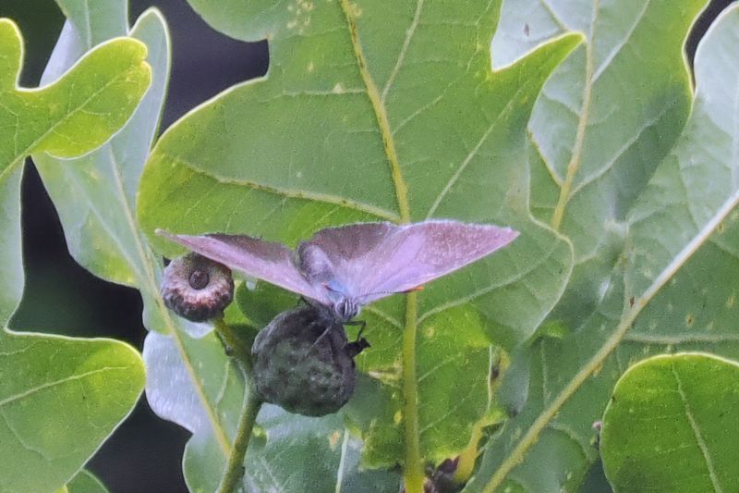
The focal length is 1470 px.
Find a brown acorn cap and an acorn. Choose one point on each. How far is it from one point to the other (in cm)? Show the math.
Brown acorn cap: pixel (197, 287), depth: about 14.3 cm
Acorn: pixel (305, 362), depth: about 14.3 cm
Difference across the image: about 1.3 cm
Depth difference = 14.3 - 14.3 = 0.0 cm
Total distance = sqrt(difference across the image^2 + depth difference^2) = sqrt(1.3^2 + 0.0^2) = 1.3 cm
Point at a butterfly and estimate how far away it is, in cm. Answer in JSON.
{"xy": [354, 259], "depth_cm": 14.2}
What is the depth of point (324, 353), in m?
0.143
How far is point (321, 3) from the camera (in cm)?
15.1
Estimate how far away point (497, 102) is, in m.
0.157
